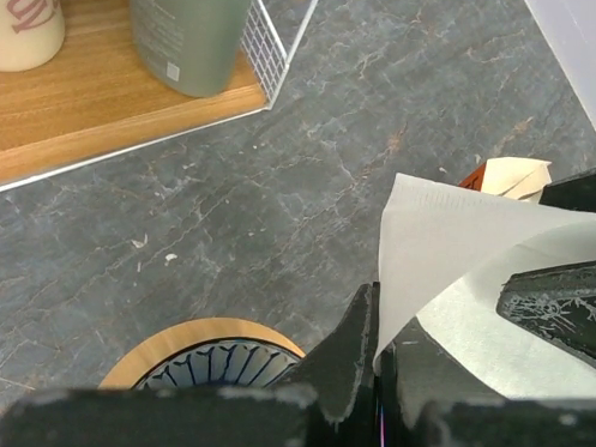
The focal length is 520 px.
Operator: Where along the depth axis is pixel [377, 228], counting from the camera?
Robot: It's roughly 18.5 inches from the lens.
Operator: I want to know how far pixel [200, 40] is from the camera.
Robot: That's 14.4 inches.
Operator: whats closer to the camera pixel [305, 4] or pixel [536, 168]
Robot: pixel [536, 168]
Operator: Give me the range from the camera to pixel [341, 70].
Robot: Approximately 19.9 inches.
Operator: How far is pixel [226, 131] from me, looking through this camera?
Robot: 18.1 inches, roughly.
